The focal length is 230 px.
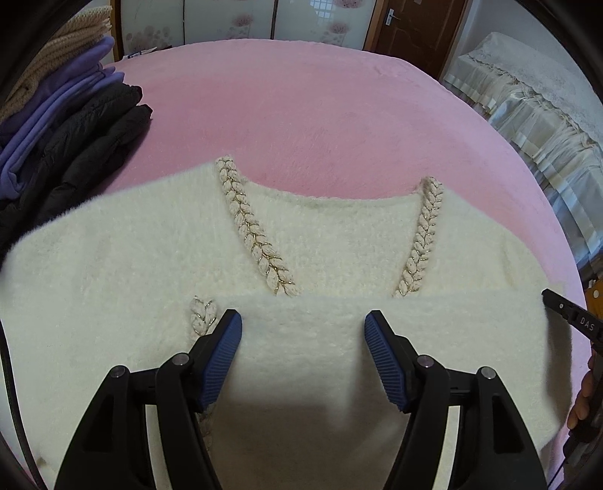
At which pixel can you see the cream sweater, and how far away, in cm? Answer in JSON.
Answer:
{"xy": [150, 256], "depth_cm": 12.6}

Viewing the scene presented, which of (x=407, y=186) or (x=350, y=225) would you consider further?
(x=407, y=186)

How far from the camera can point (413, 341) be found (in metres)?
0.120

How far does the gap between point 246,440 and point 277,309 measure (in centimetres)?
7.3

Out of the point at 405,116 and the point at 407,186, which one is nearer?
the point at 407,186

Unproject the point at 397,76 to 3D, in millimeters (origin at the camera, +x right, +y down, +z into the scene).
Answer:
(301, -551, 513)

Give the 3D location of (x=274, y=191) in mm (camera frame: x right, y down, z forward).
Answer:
(-19, -48, 170)

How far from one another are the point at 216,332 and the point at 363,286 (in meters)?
0.089

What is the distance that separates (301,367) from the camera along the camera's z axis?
107mm

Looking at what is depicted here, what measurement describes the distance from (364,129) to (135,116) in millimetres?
288

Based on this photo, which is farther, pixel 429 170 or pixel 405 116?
pixel 405 116

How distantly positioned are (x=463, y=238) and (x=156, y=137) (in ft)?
1.105

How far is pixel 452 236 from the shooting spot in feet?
0.542

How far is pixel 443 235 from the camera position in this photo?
16.5 cm

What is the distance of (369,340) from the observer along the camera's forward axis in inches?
4.28

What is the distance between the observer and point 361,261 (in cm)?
14.7

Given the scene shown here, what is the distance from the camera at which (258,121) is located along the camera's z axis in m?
0.235

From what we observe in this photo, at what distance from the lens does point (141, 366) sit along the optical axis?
94 mm
